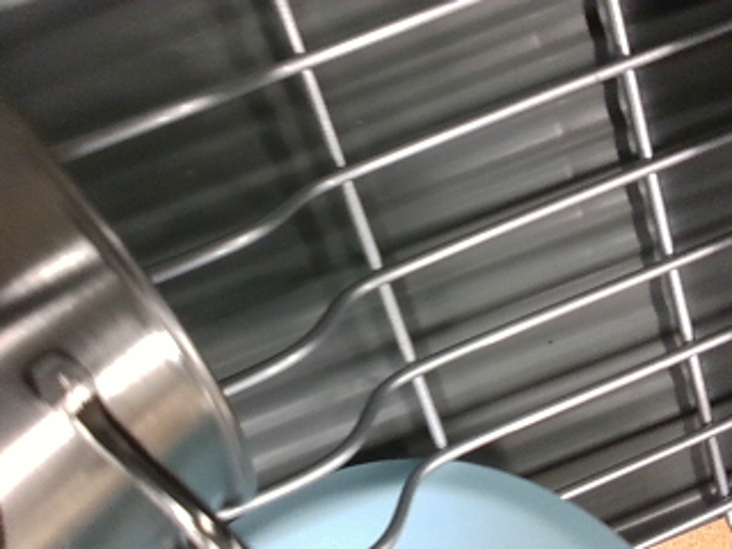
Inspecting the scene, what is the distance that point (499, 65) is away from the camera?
202 mm

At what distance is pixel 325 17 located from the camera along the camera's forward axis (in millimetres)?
191

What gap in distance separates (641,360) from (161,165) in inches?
6.41

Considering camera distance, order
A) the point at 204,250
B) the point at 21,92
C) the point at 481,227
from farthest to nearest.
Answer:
the point at 481,227, the point at 21,92, the point at 204,250

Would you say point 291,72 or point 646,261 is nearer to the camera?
point 291,72

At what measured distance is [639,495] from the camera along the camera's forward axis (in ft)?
0.80

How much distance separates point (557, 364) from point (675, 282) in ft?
0.15

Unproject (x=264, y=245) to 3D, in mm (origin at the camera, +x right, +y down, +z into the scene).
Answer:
(-34, -8, 207)

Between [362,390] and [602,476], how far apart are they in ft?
0.27

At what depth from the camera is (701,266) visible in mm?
224

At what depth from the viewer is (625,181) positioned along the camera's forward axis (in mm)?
203

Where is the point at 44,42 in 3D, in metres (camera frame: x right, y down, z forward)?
(-0.087, -0.060, 0.184)

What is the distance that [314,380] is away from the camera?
221 mm

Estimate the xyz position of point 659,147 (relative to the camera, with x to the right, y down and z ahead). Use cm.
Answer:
(8.5, -3.8, 21.2)

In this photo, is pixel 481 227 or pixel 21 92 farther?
pixel 481 227

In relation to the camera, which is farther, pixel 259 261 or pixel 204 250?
pixel 259 261

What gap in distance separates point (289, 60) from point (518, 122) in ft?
0.23

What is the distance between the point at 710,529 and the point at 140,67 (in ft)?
0.78

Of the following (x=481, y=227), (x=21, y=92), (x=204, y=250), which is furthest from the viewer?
(x=481, y=227)

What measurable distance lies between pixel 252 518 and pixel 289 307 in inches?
2.55

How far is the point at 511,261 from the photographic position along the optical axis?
21.8cm

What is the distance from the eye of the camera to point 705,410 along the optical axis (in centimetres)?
22.9

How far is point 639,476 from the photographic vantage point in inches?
9.52
